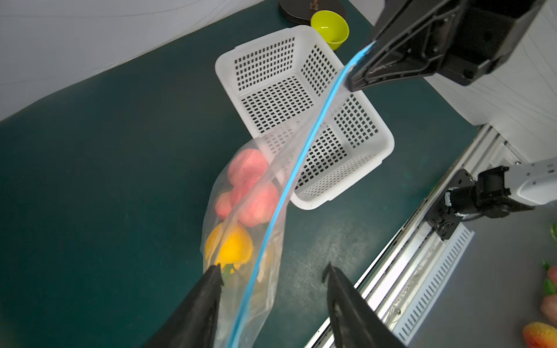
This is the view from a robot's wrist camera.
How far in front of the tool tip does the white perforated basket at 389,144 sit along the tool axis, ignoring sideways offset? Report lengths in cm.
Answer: 31.9
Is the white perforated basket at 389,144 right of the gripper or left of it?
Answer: right
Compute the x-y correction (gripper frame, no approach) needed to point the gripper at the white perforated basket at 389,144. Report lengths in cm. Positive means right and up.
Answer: (23.5, -5.1)
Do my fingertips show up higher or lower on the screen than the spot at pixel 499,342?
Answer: higher
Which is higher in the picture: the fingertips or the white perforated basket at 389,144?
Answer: the white perforated basket at 389,144
